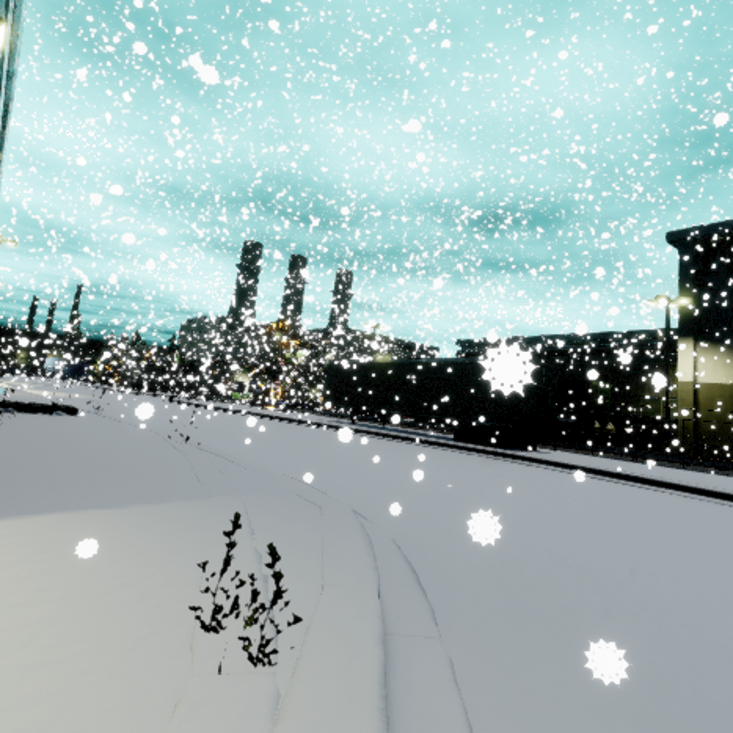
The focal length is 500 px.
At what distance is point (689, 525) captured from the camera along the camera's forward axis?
808 cm

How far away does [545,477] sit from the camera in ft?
43.8

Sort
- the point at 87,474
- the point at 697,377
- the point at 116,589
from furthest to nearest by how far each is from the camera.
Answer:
the point at 697,377 → the point at 87,474 → the point at 116,589

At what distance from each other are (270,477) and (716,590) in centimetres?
516

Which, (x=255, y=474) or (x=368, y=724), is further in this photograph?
(x=255, y=474)

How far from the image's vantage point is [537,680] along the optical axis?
2.83 meters

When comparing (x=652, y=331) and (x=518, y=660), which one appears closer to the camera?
(x=518, y=660)

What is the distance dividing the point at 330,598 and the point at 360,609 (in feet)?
0.60

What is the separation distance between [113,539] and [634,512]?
8.39m

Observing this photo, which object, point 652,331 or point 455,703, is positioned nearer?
point 455,703

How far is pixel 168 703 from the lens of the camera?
1963mm

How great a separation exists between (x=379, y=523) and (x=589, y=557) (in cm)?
238

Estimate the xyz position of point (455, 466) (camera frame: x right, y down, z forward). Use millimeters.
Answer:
(2545, 2688, 14023)

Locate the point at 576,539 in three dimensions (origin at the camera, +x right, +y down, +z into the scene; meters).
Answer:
(2.67, 2.13, 6.33)

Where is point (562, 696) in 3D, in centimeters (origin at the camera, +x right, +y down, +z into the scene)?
(102, 167, 267)

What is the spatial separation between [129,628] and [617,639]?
2935 millimetres

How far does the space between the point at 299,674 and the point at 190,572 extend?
4.52 ft

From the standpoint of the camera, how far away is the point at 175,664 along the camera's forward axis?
2217 millimetres

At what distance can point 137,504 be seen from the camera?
4.86 m

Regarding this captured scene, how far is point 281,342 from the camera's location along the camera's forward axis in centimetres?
5184

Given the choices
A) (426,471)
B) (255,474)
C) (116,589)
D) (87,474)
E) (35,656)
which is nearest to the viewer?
(35,656)

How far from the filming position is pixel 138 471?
6.78m

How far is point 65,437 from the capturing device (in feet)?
32.6
